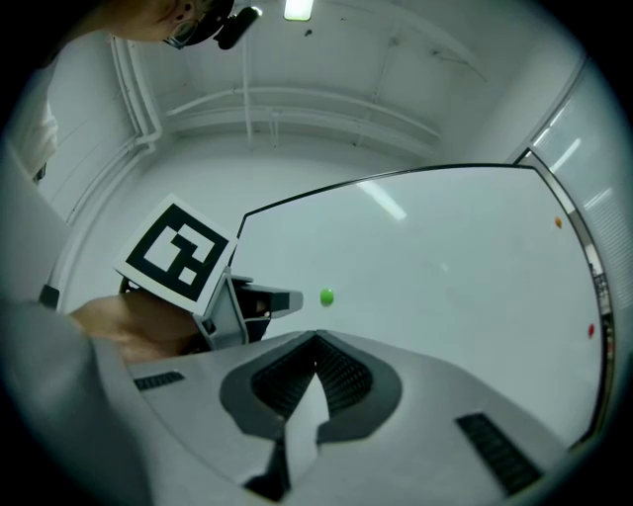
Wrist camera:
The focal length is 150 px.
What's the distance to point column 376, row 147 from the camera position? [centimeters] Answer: Roughly 190.2 centimeters from the viewpoint.
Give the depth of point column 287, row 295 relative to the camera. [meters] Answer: That's 0.150 meters.
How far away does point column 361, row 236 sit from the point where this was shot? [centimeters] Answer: I'd estimate 35.5 centimeters.
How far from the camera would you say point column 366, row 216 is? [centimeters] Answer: The camera is 37.6 centimeters from point column 366, row 216.
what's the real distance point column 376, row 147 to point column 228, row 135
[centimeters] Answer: Looks like 202.4 centimeters.
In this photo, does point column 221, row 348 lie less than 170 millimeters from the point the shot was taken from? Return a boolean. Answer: true
